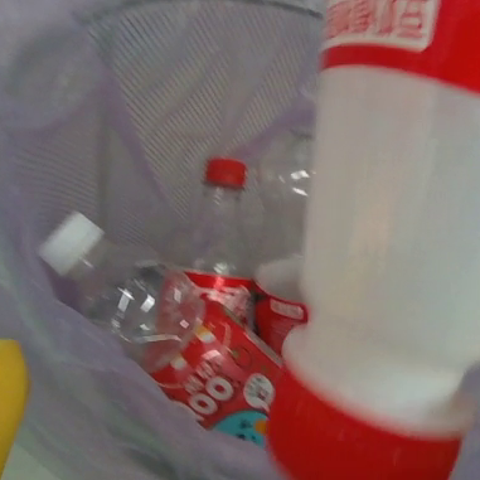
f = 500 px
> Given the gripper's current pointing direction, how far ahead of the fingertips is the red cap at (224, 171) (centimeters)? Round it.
Roughly 25 centimeters ahead of the tips.
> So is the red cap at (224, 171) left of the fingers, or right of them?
Left for the red cap at (224, 171).
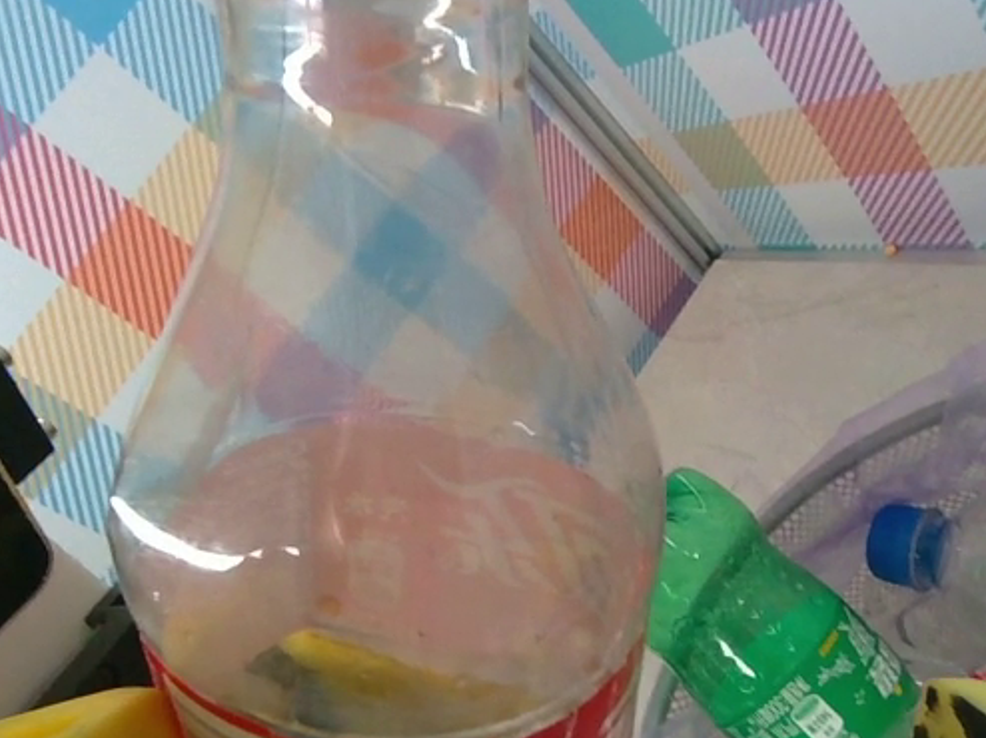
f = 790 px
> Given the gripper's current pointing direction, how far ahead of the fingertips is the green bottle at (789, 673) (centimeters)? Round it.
Roughly 12 centimeters ahead of the tips.
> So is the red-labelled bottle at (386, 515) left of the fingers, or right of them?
Left for the red-labelled bottle at (386, 515).
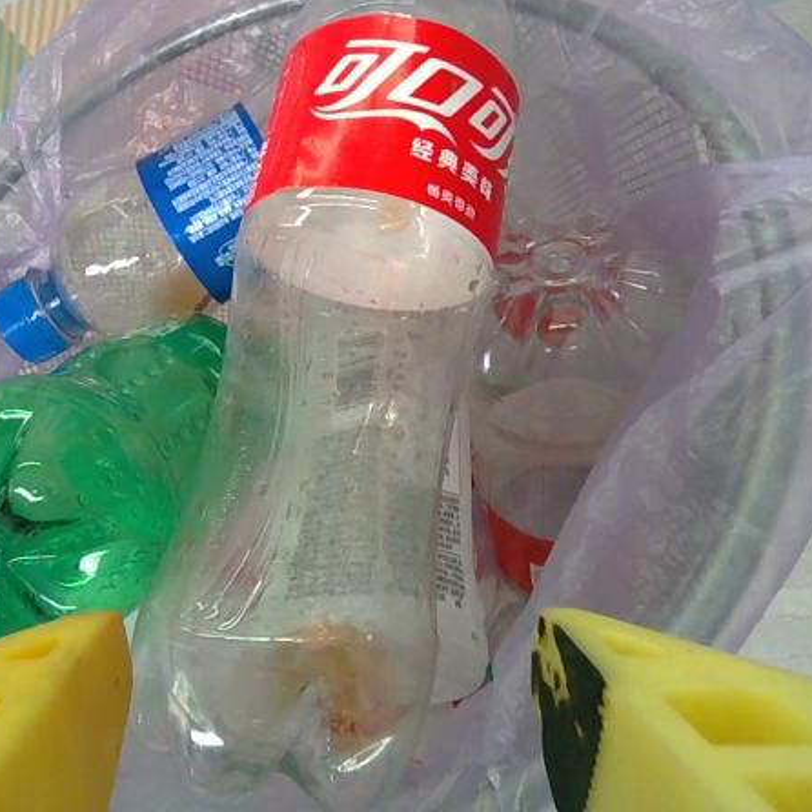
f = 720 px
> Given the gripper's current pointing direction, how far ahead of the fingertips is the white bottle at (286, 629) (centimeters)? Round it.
Roughly 3 centimeters ahead of the tips.
